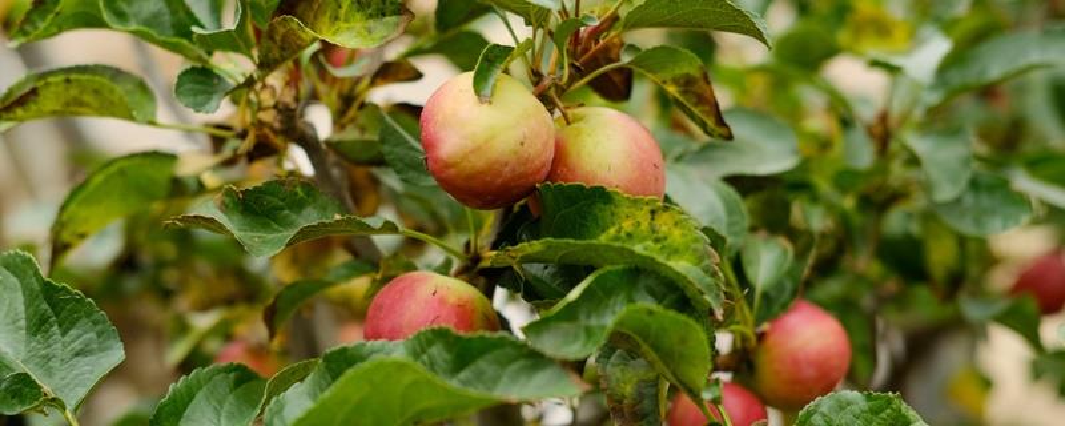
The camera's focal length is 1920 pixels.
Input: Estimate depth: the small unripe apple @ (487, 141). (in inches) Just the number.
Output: 31.5
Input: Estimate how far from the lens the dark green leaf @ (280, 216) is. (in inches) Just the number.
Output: 34.5
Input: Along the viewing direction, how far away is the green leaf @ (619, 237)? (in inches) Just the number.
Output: 31.8
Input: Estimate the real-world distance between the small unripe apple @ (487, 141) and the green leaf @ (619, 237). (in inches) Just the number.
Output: 2.7
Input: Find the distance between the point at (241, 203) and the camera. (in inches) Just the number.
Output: 34.2
